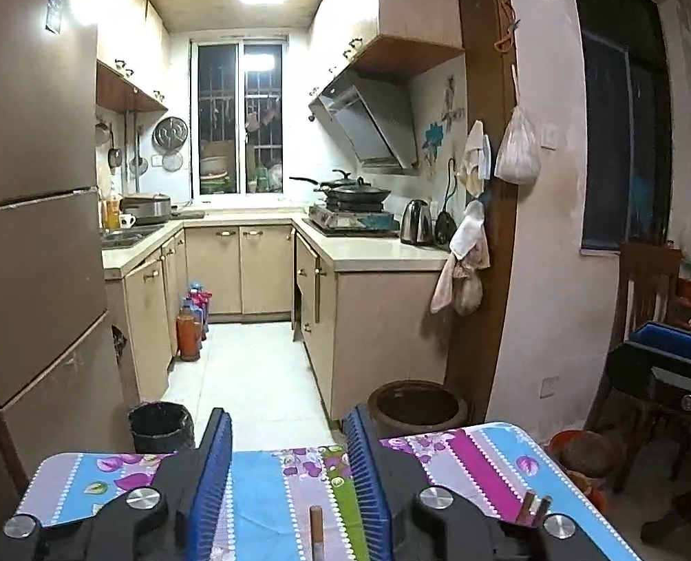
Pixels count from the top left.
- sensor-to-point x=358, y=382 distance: 174 cm
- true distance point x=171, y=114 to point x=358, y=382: 252 cm
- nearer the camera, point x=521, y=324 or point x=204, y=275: point x=521, y=324
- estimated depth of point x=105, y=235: 220 cm
